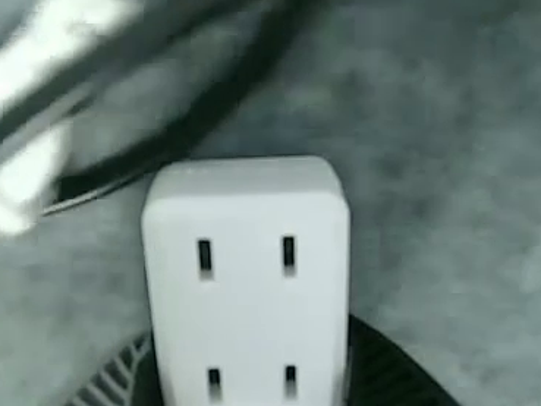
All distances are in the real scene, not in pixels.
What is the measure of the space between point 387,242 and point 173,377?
0.141 feet

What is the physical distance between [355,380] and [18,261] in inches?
2.43

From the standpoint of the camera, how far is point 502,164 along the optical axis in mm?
110

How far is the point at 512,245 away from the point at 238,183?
0.171ft

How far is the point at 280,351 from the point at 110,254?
35 mm

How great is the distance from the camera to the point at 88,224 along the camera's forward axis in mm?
113

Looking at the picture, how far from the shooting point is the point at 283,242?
9.7 centimetres

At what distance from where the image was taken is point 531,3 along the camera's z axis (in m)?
0.100

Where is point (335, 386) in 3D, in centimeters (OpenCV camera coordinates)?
(1.1, 3.0, 10.7)

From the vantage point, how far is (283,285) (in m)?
0.098

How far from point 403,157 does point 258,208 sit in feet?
0.096

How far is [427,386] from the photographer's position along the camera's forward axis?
0.100 metres

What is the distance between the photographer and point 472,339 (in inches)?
4.88

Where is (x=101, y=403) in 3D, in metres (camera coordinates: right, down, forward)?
(-0.025, 0.029, 0.095)

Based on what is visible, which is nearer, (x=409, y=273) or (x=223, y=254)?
(x=223, y=254)

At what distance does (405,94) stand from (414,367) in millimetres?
43

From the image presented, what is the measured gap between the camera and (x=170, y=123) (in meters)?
0.106

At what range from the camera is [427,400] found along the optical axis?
97 millimetres

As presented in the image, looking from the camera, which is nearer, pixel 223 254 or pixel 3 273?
pixel 223 254

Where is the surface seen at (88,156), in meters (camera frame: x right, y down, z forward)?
(-0.030, -0.008, 0.108)
